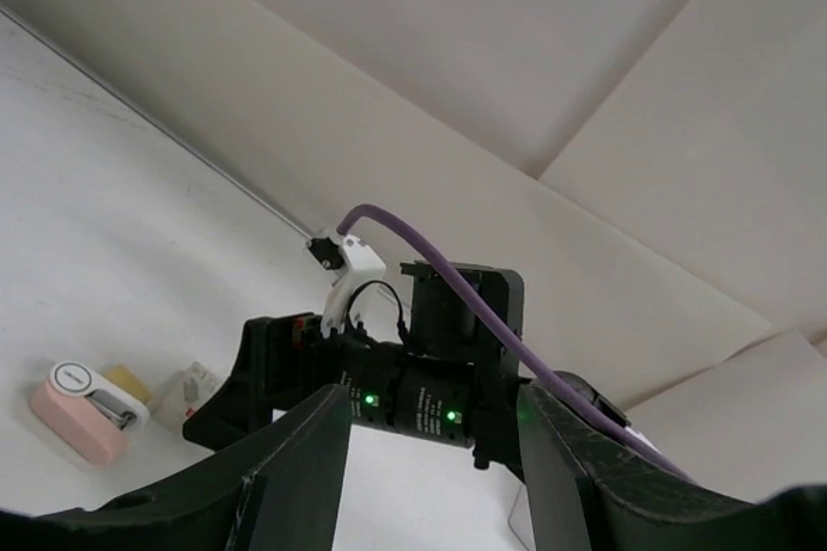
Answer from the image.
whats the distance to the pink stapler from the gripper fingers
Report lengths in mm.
297
